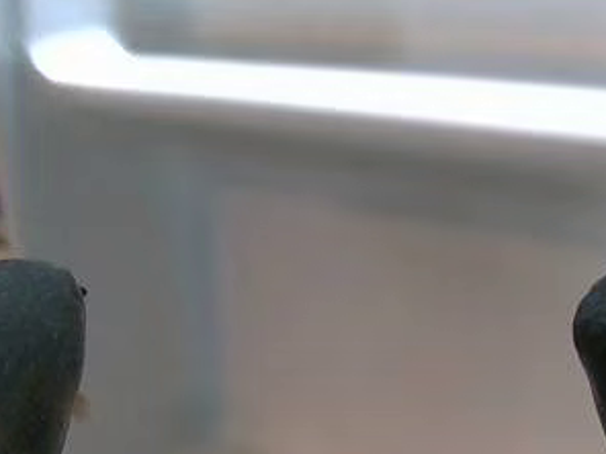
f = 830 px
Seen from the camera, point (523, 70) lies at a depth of 225 millimetres.
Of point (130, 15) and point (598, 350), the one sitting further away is point (130, 15).
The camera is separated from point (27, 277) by 93 millimetres.
